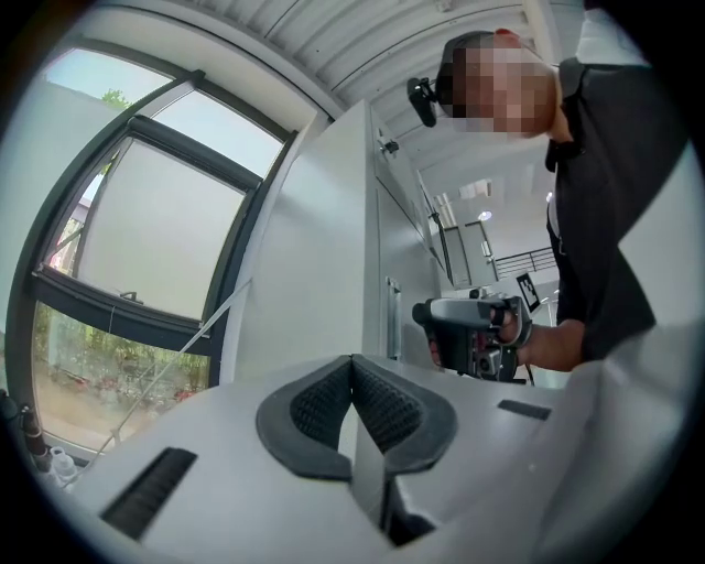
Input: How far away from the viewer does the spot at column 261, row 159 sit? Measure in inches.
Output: Approx. 36.0 inches
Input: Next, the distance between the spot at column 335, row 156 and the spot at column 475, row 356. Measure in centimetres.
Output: Approx. 45.9 centimetres
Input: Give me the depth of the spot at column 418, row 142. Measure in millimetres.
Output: Approx. 1357 millimetres
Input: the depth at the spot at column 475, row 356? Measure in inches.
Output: Approx. 7.3 inches
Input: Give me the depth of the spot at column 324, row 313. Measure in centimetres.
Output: Approx. 19.3 centimetres
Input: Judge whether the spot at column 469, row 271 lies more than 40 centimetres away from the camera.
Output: Yes
